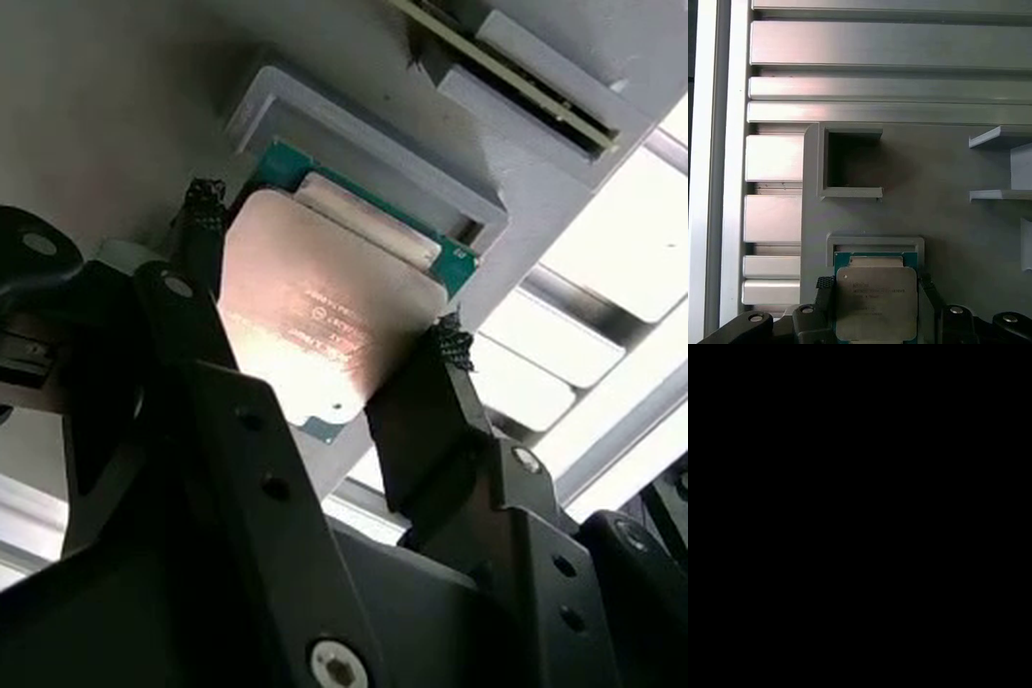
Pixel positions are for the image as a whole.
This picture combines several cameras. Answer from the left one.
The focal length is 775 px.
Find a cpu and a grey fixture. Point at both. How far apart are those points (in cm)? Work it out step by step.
Cpu: pixel (307, 317), depth: about 14.3 cm
Grey fixture: pixel (28, 45), depth: about 15.0 cm
Gap across the image: about 7.6 cm
Depth gap = 15.0 - 14.3 = 0.7 cm
Distance = sqrt(gap across the image^2 + depth gap^2) = sqrt(7.6^2 + 0.7^2) = 7.6 cm
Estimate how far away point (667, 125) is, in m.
0.159
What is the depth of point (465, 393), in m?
0.133
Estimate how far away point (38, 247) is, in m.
0.106
